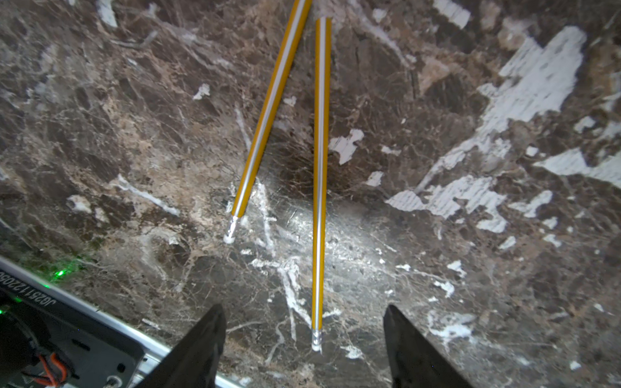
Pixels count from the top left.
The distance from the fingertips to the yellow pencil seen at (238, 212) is 6.4 cm.
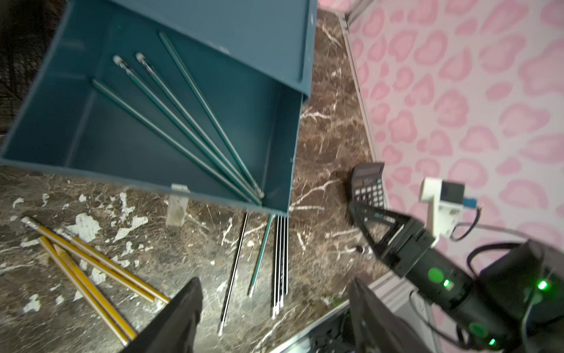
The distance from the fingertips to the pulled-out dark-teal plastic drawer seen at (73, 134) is 19.9 cm.
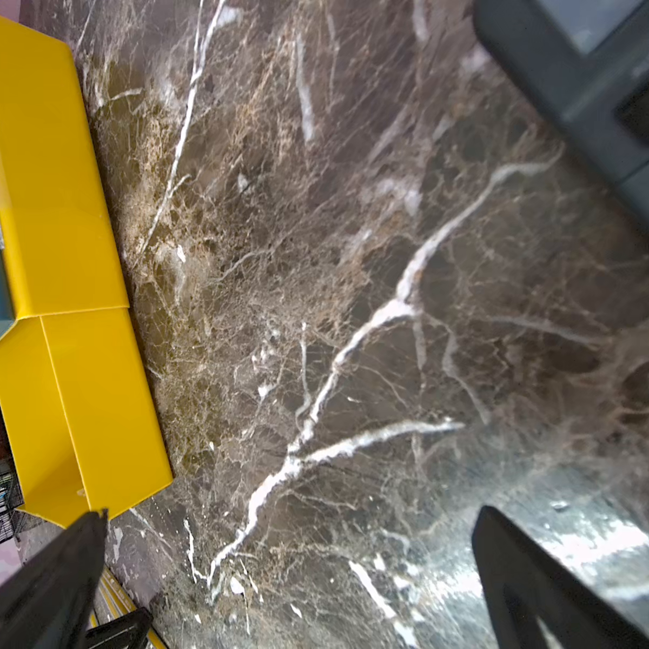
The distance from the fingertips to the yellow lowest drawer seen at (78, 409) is 19.6 cm.
